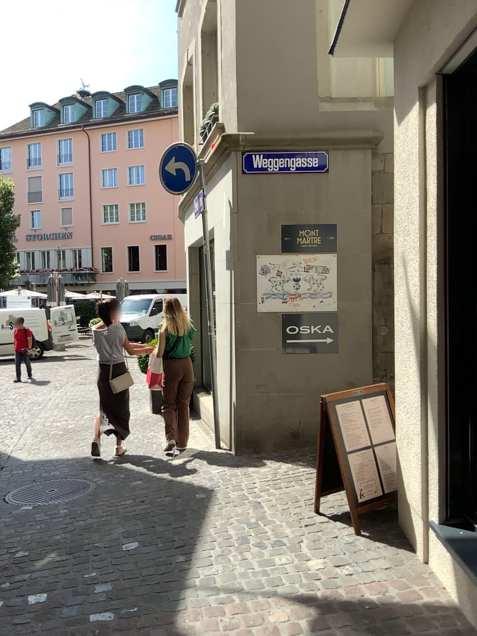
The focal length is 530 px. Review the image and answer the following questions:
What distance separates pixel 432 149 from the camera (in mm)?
2662

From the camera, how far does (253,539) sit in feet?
10.4

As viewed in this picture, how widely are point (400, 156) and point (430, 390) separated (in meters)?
1.33

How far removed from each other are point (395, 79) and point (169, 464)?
3.67 meters

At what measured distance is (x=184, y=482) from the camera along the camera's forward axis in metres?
4.38

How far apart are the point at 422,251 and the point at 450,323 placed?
17.7 inches

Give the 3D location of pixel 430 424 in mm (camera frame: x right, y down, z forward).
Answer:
(979, 559, 2713)

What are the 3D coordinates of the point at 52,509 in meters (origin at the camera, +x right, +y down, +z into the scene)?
(-1.39, 1.43, 3.91)

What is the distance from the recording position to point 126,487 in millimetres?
4320

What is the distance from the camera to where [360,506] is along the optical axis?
3359 mm

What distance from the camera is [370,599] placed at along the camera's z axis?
2.51 metres

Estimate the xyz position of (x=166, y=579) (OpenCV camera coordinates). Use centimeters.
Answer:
(-39, 139, 279)

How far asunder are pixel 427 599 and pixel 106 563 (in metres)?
1.72

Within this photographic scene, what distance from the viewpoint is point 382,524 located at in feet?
10.7

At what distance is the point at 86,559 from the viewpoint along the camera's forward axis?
3078 mm

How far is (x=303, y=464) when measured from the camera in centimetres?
482

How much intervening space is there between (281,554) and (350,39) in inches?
122
